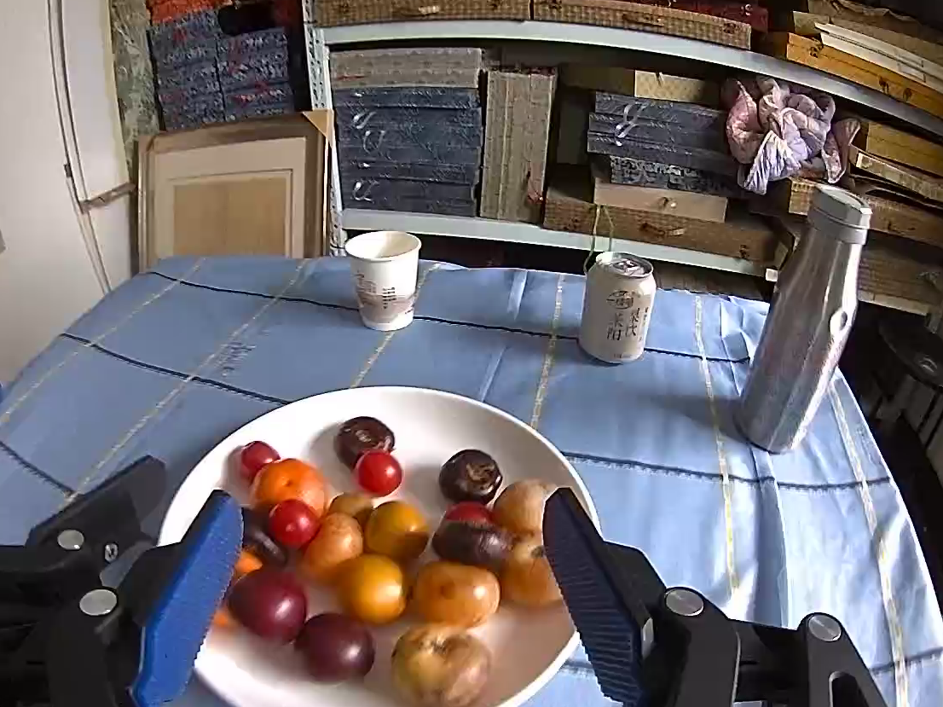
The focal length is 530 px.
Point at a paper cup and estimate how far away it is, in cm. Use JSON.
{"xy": [384, 259], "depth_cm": 47.5}
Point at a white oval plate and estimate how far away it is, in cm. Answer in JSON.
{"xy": [256, 675], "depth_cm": 22.8}
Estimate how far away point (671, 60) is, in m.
1.023
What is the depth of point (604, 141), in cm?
110.5
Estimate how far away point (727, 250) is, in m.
1.119
